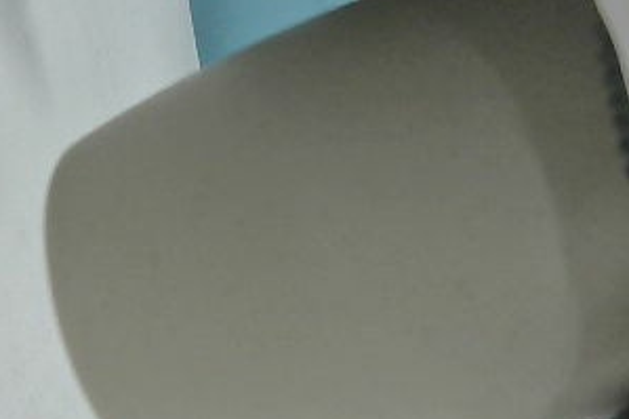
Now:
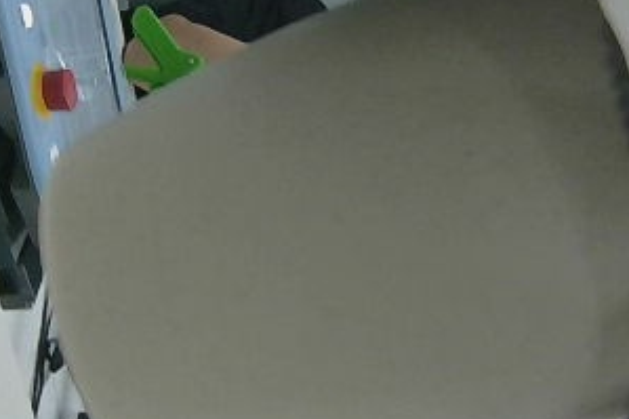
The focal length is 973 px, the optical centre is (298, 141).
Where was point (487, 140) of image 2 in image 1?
moved
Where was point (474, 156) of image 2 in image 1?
moved
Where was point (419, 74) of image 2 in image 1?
moved
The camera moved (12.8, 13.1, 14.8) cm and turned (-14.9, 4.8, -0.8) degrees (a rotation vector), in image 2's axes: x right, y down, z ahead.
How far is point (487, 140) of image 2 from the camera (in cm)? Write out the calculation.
Same point in image 1: it moved, so can't triangulate
Depth ≈ 10.8 cm
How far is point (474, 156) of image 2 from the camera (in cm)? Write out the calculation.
Same point in image 1: it moved, so can't triangulate
Depth ≈ 10.8 cm
